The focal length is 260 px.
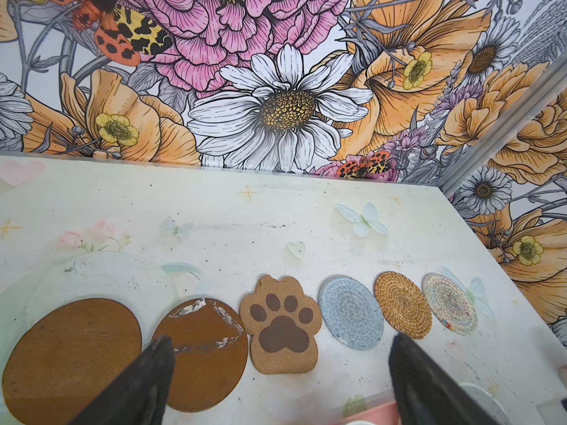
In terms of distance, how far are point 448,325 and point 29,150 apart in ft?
2.436

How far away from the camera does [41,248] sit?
1.070 feet

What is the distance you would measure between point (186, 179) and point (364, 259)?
1.155 ft

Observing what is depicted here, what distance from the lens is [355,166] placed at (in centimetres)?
64.4

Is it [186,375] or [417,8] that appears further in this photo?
[417,8]

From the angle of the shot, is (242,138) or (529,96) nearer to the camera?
(242,138)

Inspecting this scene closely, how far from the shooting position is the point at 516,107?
61.9 cm

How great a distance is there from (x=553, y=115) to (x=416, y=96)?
340mm

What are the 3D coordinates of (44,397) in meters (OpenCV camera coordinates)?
(-0.218, 0.158, 0.247)

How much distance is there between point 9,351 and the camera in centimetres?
26.3

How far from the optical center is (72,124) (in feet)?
1.323

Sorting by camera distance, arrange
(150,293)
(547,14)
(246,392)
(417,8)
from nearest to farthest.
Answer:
(246,392), (150,293), (417,8), (547,14)

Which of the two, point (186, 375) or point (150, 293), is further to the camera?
point (150, 293)

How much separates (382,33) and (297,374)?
49.0 centimetres

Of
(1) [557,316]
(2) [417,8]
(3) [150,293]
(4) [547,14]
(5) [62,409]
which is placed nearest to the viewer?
(5) [62,409]

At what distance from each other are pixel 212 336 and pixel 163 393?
0.806 feet

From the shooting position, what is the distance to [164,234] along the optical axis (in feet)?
1.281

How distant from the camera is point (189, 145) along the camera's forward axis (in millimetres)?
481

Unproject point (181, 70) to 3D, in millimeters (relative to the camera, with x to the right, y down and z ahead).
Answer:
(-151, -197, 383)

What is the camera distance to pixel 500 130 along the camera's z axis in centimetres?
65.7

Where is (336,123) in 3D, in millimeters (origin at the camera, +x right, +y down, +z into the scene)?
(108, -172, 529)

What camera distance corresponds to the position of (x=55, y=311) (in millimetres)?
287

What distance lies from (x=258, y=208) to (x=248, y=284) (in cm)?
14.1
